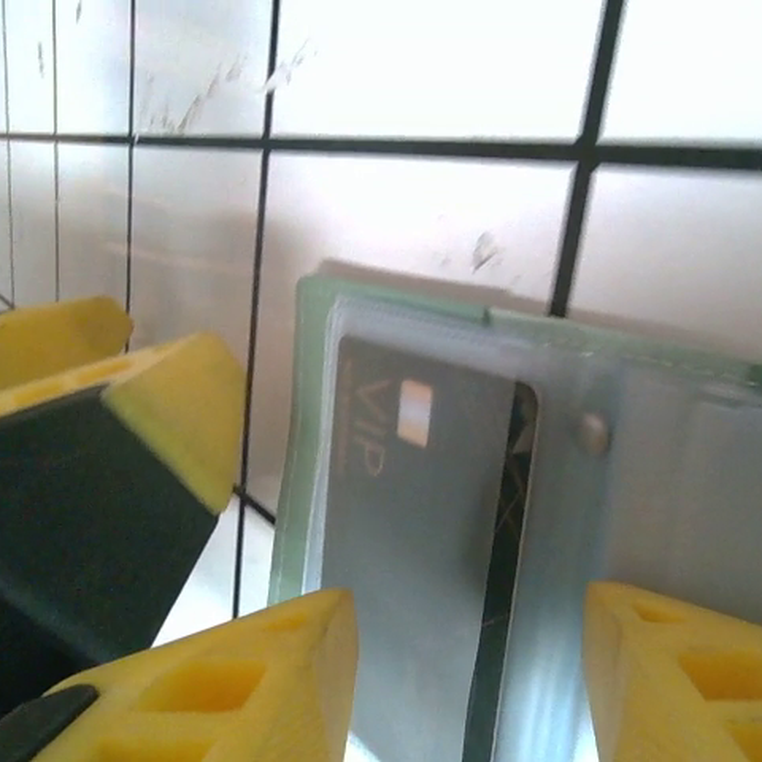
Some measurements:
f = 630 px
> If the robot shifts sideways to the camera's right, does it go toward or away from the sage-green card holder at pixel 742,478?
toward
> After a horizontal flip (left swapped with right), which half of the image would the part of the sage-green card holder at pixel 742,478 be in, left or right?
left
